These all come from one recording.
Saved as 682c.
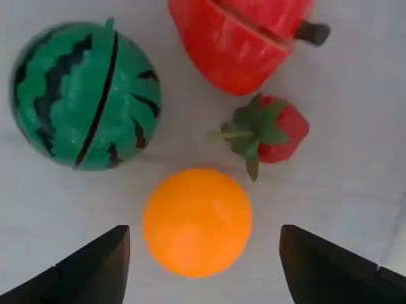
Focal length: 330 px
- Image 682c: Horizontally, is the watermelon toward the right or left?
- Left.
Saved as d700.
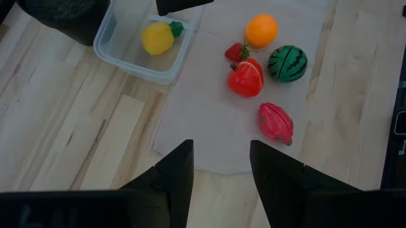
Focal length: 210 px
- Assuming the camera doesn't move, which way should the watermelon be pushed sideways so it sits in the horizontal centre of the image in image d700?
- Left.
